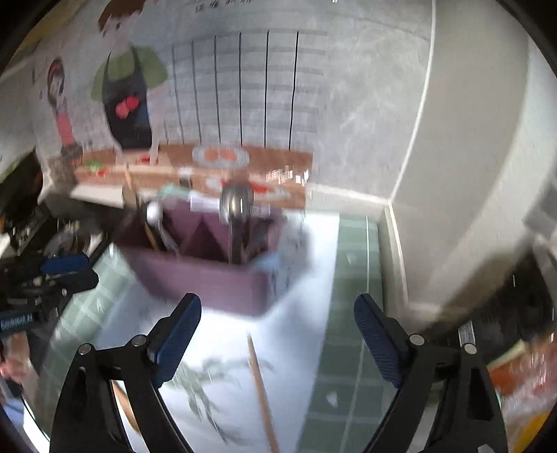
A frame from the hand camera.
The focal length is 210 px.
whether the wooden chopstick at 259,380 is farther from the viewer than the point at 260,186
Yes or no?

no

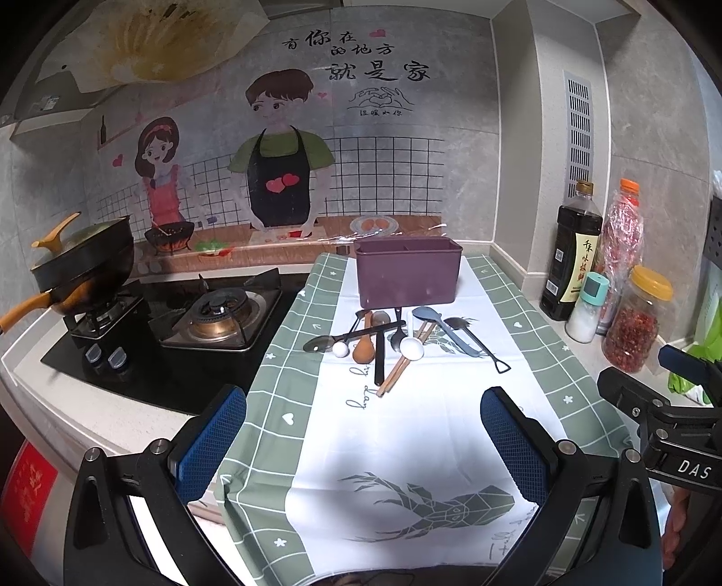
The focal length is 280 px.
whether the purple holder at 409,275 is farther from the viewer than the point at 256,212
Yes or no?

no

